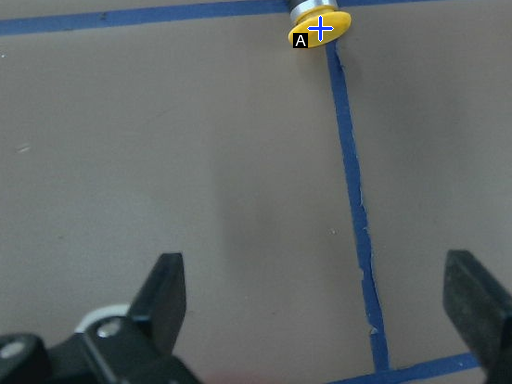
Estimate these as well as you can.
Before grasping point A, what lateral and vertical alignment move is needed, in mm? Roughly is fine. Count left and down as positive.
[-8, -93]

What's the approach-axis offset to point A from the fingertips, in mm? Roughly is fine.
108

